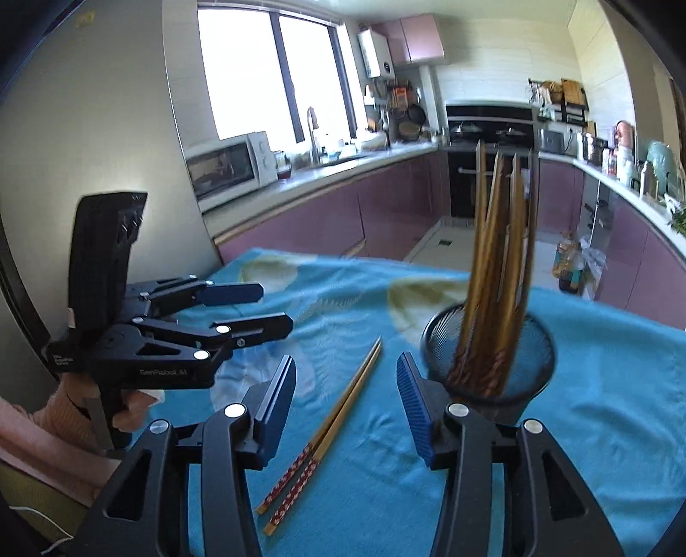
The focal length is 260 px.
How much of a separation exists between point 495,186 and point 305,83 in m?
2.10

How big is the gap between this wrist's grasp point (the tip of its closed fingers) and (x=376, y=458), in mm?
109

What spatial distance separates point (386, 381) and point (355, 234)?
3.395 ft

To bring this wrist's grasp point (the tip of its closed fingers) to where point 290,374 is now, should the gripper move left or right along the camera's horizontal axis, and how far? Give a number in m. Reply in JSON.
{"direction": "left", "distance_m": 0.024}

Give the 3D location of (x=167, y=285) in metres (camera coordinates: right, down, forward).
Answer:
(-0.144, -0.009, 0.178)

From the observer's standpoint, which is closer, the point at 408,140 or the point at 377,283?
the point at 377,283

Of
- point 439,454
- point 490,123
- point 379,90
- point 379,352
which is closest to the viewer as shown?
point 439,454

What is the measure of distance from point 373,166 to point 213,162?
78.3cm

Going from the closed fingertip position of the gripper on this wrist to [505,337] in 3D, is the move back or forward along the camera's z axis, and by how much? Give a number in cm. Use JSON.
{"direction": "forward", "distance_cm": 2.1}

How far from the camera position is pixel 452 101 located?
1.91 meters

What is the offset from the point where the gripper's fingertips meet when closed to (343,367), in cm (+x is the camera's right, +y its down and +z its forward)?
(-0.3, 3.8, 14.0)

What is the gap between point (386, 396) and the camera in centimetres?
23.0

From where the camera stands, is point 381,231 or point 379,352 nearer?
point 379,352

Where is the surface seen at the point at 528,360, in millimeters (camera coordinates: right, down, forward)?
(122, 43, 140)

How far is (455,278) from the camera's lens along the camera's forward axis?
333 mm

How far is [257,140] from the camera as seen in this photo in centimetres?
85.9

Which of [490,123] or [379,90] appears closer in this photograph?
[490,123]

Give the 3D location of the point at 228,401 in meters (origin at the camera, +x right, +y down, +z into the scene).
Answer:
(-0.126, 0.114, 0.249)

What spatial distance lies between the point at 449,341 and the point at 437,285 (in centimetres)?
17.4

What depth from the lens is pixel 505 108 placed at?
5.306 feet

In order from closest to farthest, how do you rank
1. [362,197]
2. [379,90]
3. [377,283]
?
[377,283] < [362,197] < [379,90]

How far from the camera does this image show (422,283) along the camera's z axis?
0.34m

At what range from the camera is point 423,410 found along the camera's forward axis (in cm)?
7.7

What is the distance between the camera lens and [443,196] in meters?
2.18

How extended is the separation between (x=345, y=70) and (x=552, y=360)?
103.07 inches

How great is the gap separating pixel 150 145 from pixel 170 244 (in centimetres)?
22.7

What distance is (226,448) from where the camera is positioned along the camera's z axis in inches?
2.25
